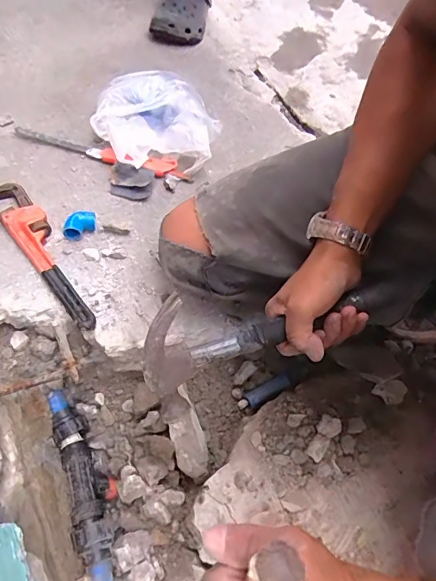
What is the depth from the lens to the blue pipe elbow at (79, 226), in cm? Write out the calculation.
Edge pixels: (63, 226), (96, 226)
Physical size parallel to the image plane ≈ 4.8 cm
Size in pixels = 96 − 63 = 33 px
Focal length ≈ 420 px
Depth = focal length × physical size / size in pixels = 420 × 4.8 / 33 = 61.1 cm
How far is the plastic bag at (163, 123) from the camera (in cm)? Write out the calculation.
Edge pixels: (90, 124), (221, 125)
Physical size parallel to the image plane ≈ 22.4 cm
Size in pixels = √((221 − 90)² + (125 − 124)²) = 131 px
Depth = focal length × physical size / size in pixels = 420 × 22.4 / 131 = 71.8 cm
